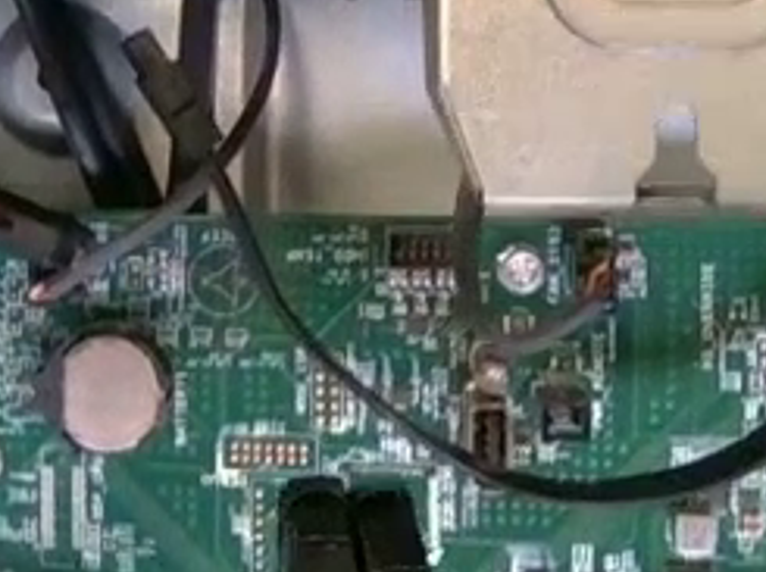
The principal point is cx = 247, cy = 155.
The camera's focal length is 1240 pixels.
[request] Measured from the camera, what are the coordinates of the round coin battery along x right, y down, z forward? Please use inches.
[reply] (-0.9, 1.6, 8.3)
